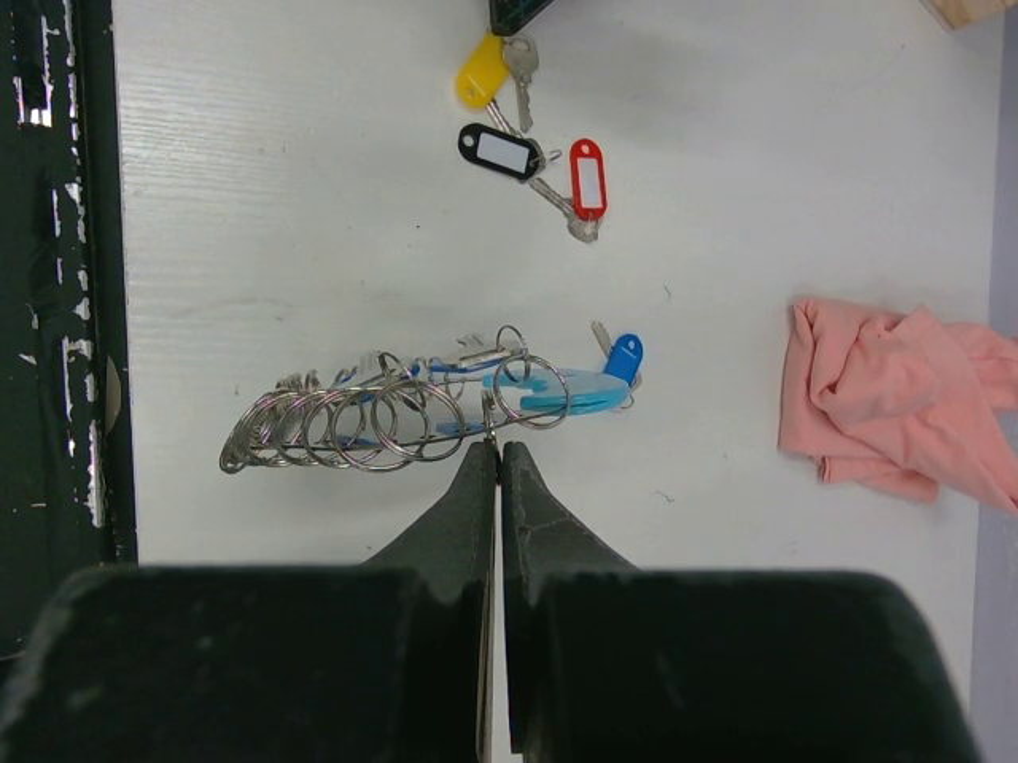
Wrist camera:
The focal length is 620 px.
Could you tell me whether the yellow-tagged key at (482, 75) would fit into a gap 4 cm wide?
yep

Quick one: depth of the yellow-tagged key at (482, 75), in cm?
33.5

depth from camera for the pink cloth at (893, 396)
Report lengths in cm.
42.8

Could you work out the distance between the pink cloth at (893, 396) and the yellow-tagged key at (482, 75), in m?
0.344

